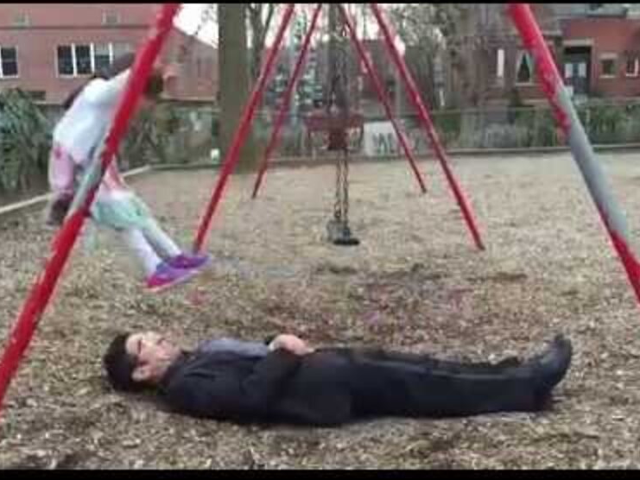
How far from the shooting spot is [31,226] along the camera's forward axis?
698cm

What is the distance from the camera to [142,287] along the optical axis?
4793 mm

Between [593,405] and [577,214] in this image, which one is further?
[577,214]

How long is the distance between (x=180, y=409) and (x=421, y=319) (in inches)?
66.6

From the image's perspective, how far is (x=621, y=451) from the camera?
2442 mm

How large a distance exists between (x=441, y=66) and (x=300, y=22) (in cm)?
1476

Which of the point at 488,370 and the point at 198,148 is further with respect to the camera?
the point at 198,148

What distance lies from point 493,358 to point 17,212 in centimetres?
521

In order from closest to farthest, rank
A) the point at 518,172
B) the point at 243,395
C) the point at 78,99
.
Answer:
the point at 243,395 → the point at 78,99 → the point at 518,172

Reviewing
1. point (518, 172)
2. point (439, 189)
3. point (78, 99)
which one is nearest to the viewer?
point (78, 99)

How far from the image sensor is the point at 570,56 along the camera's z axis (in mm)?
25374

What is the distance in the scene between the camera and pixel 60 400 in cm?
293

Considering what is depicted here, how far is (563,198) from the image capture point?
9.23 meters

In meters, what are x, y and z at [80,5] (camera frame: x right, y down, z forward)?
(-0.88, -0.86, 2.91)

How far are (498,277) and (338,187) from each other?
4.70 feet

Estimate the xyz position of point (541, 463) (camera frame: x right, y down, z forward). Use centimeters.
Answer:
(67, 67, 237)

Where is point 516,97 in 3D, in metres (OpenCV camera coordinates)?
(5.57, -4.06, 22.45)

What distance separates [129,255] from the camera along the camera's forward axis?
3.78 m

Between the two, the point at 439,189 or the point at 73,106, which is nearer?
the point at 73,106

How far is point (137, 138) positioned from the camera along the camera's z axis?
1193 centimetres

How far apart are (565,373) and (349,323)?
1427 mm

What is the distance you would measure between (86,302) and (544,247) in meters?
3.47

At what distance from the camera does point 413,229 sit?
701 centimetres
